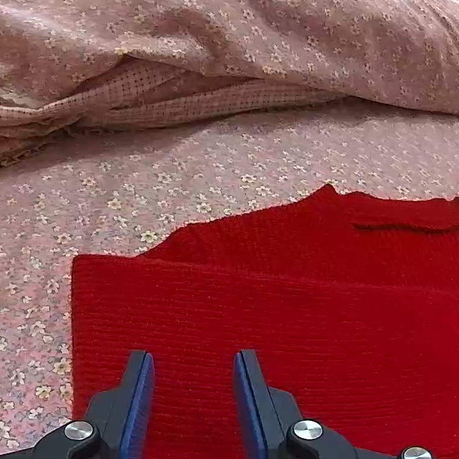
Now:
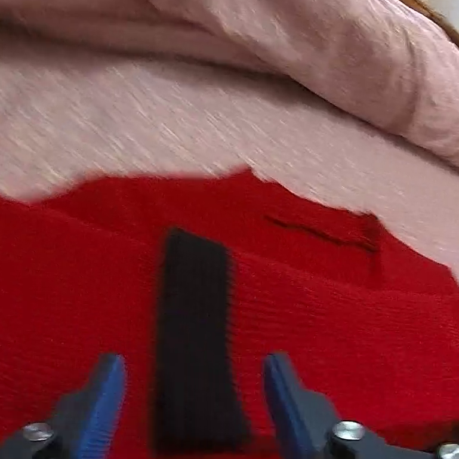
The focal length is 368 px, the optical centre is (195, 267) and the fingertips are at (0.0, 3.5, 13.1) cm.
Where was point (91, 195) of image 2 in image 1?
[182, 243]
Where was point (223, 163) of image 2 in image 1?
[306, 190]
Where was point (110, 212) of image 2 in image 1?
[200, 253]
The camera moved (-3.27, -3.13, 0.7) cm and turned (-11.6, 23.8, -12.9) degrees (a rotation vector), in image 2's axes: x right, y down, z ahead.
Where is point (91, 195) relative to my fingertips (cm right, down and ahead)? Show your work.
Same point in image 1: (182, 243)
Lens distortion: too large to triangulate
Depth by eye ≈ 19.8 cm
Right of the camera ≈ -5.8 cm
Down from the camera ≈ -4.1 cm
Offset = (right, down, depth) - fingertips = (-5.8, -4.1, 19.8) - (0.0, 3.5, 13.1) = (-5.8, -7.6, 6.7) cm
Between the fingers? no
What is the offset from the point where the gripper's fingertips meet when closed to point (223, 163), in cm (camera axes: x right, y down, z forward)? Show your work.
Same point in image 1: (306, 190)
Lens distortion: too large to triangulate
Depth by eye ≈ 27.7 cm
Right of the camera ≈ 2.2 cm
Down from the camera ≈ -8.1 cm
Offset = (right, down, depth) - fingertips = (2.2, -8.1, 27.7) - (0.0, 3.5, 13.1) = (2.2, -11.6, 14.6) cm
Between the fingers? no
